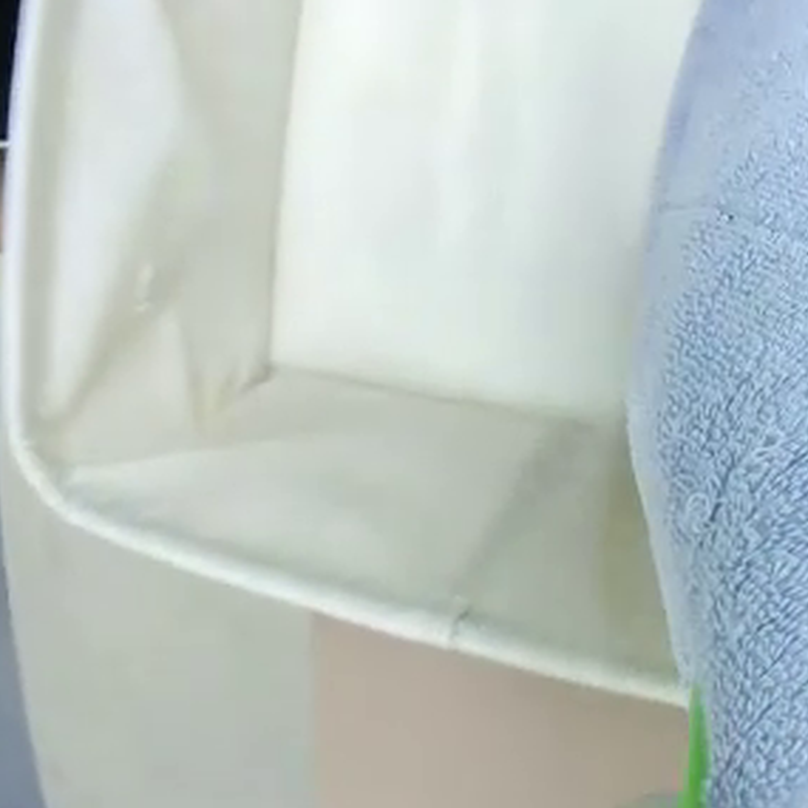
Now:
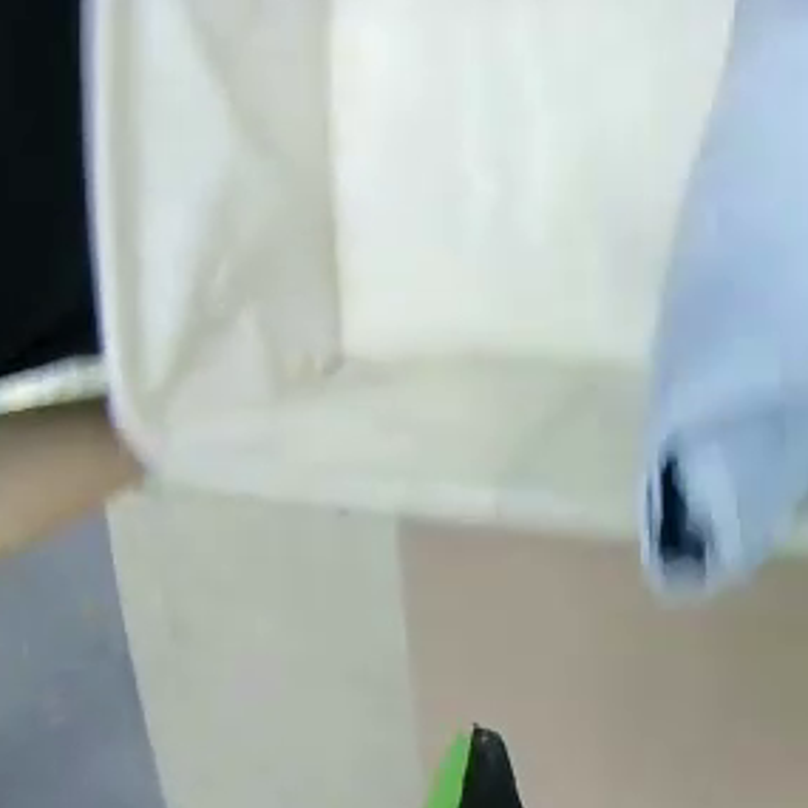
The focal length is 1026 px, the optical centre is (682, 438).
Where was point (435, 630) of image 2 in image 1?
[343, 665]
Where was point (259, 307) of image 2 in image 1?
[186, 308]
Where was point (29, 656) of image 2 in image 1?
out of view
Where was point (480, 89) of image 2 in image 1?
[470, 82]
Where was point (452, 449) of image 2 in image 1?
[402, 528]
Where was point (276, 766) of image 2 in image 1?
[143, 700]
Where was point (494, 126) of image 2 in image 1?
[481, 127]
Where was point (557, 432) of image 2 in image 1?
[522, 514]
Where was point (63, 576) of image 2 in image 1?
out of view
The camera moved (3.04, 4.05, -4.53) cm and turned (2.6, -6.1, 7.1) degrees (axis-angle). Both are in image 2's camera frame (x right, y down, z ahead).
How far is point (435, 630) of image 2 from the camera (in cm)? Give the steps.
In image 1: (343, 665)
Lens distortion: too large to triangulate
Depth ≈ 47.1 cm
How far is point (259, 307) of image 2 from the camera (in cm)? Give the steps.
In image 1: (186, 308)
Lens distortion: too large to triangulate
Depth ≈ 37.2 cm
